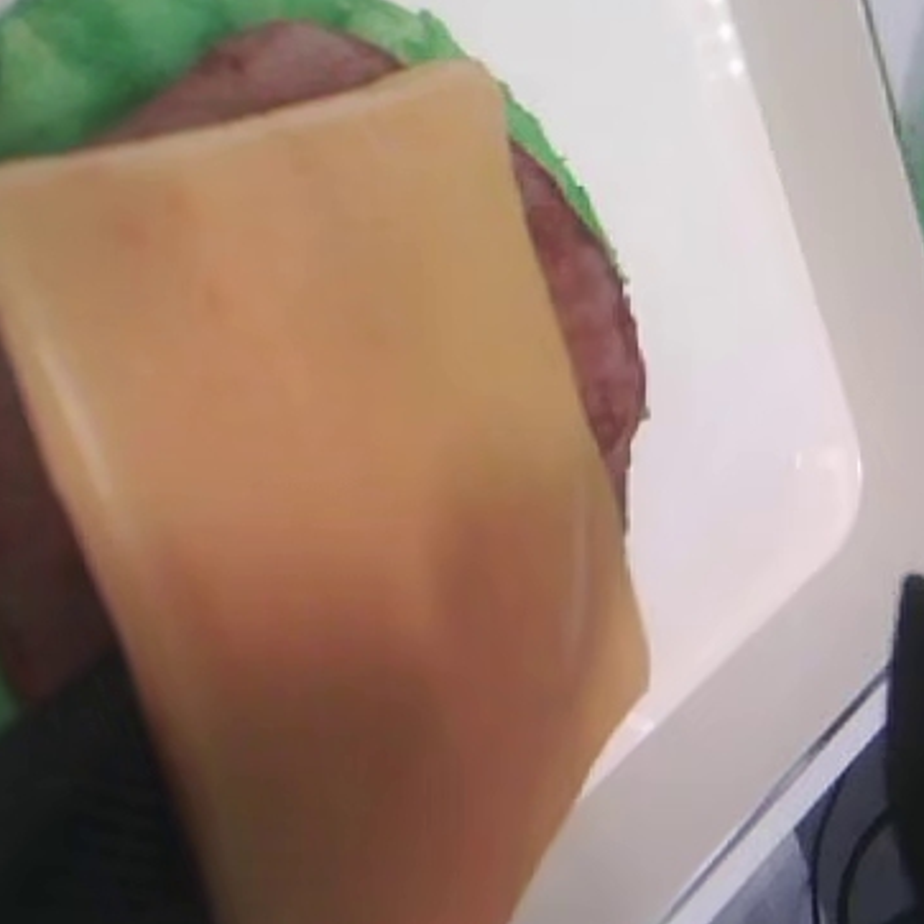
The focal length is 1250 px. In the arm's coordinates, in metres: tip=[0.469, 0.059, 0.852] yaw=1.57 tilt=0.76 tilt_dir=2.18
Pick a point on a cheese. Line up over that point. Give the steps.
Cheese: pixel (289, 468)
Going straight down, the gripper lands at: (517, 605)
Offset right in the picture ≈ -0.028 m
Offset up in the picture ≈ 0.016 m
Picture right, in the arm's axes = (cos(yaw), sin(yaw)) = (cos(1.57), sin(1.57)) = (0.001, 1.000)
Picture up, in the arm's axes = (-sin(yaw), cos(yaw)) = (-1.000, 0.001)
Move = offset right * picture right + offset up * picture up = -0.028 * (0.001, 1.000) + 0.016 * (-1.000, 0.001) = (-0.016, -0.028) m
New position = tip + move = (0.469, 0.059) + (-0.016, -0.028) = (0.453, 0.031) m
Length of the move = sqrt((-0.016)^2 + (-0.028)^2) = 0.032 m
Already lined up (within 0.02 m)? 0.032 >= 0.02, so no
